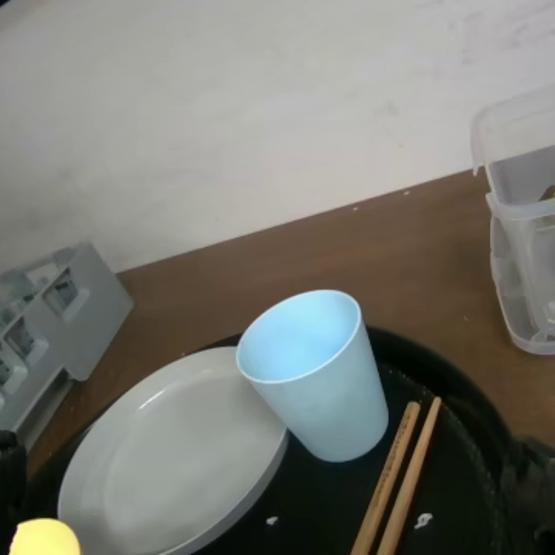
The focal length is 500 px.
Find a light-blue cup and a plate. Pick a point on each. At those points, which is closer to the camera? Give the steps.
Light-blue cup: pixel (324, 339), depth ≈ 32.1 cm
Plate: pixel (178, 457), depth ≈ 37.3 cm
Depths: 32.1 < 37.3
Answer: light-blue cup
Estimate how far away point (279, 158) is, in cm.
62.4
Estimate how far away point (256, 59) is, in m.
0.563
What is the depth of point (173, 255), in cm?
75.7
